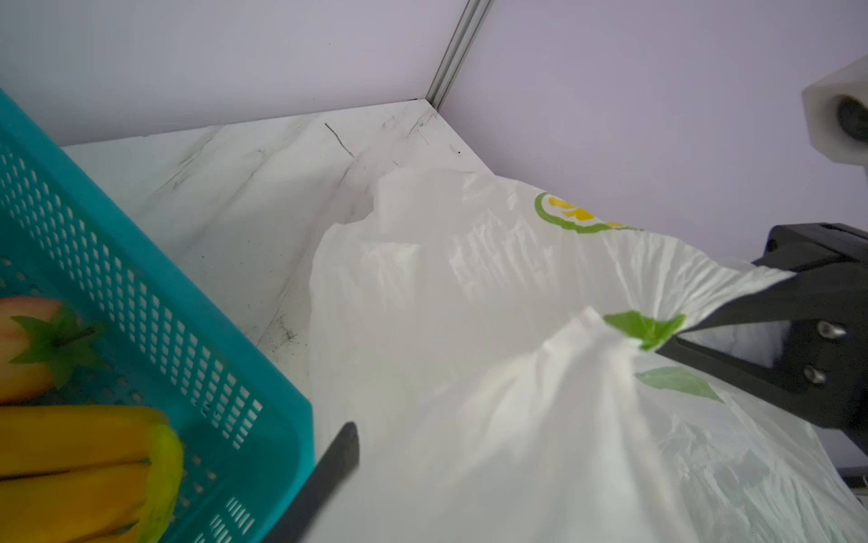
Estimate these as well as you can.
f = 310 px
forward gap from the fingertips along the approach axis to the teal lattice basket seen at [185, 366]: 9.0 centimetres
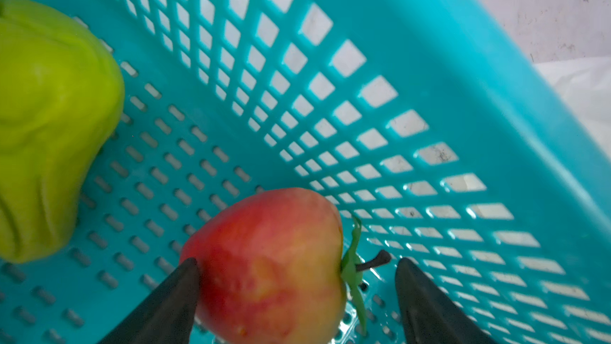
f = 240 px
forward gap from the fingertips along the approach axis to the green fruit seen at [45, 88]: 1.1 centimetres
